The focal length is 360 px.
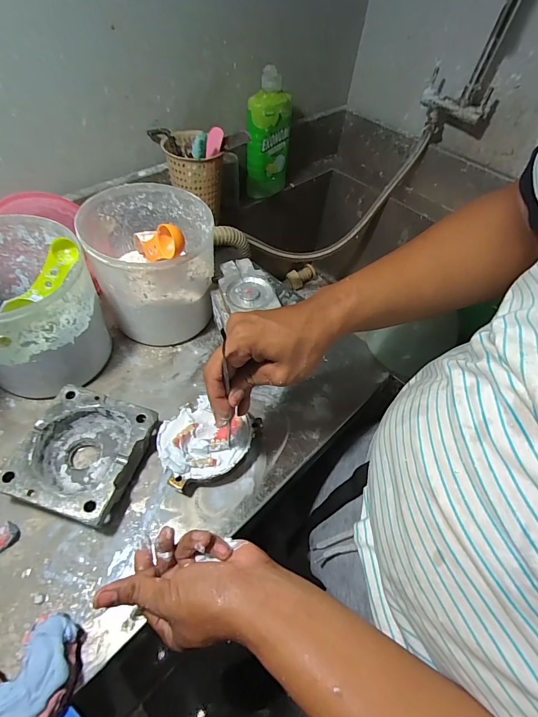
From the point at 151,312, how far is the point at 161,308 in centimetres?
1.4

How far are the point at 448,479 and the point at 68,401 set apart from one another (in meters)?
0.39

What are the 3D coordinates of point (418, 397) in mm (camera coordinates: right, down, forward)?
(129, 34, 311)

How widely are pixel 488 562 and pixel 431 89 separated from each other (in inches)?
32.71

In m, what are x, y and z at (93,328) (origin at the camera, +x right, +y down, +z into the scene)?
(-0.218, -0.038, 0.447)

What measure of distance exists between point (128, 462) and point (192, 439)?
0.232ft

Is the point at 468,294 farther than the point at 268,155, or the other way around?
the point at 268,155

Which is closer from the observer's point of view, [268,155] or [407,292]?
[407,292]

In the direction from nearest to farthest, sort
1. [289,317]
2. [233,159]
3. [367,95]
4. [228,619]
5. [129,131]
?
[228,619], [289,317], [129,131], [233,159], [367,95]

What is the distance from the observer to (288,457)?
431 mm

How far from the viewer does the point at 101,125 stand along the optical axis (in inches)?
20.98

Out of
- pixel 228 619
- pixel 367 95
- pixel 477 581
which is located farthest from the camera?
pixel 367 95

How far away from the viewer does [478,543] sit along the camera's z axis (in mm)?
220

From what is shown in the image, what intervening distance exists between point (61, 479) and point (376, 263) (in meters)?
0.40

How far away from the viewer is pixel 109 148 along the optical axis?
55.5cm

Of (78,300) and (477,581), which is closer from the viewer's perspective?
(477,581)

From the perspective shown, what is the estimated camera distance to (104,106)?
0.52 m

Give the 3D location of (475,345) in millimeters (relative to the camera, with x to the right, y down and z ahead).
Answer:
(158, -10, 276)

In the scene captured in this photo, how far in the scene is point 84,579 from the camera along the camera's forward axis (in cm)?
34.3

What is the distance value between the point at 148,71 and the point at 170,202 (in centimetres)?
22.1

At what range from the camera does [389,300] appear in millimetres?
349

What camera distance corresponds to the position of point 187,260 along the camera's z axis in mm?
408

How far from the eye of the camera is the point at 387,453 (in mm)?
312
